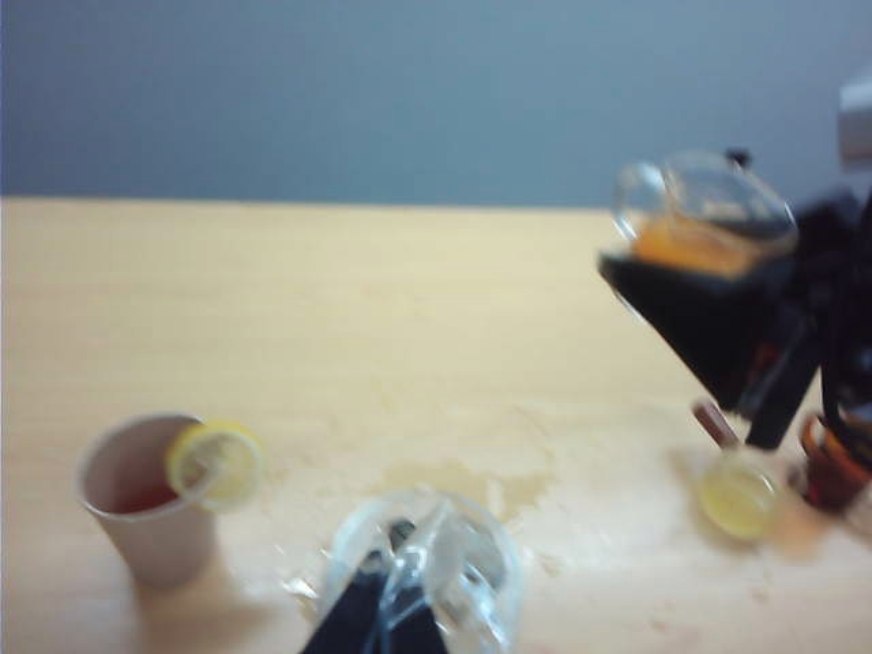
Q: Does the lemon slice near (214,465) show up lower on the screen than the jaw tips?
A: No.
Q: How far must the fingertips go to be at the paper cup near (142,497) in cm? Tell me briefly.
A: Looks like 35 cm.
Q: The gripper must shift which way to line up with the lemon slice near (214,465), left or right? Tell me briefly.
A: I'd say left.
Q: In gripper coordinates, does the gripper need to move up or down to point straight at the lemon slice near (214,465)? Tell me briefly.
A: It's down.
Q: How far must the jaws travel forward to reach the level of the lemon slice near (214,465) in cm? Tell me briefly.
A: 20 cm in the pointing direction.
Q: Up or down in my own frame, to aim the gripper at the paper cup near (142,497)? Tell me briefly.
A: Go down.
